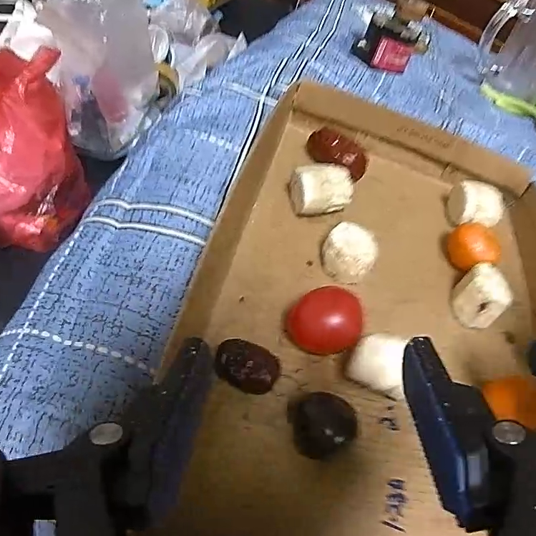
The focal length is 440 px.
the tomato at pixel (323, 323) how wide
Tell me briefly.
About 3.3 cm across.
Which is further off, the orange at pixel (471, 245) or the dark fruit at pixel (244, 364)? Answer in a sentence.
My answer is the orange.
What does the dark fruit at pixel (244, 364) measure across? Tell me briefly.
Approximately 2.6 cm.
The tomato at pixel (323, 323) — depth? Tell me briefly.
18.1 cm, roughly.
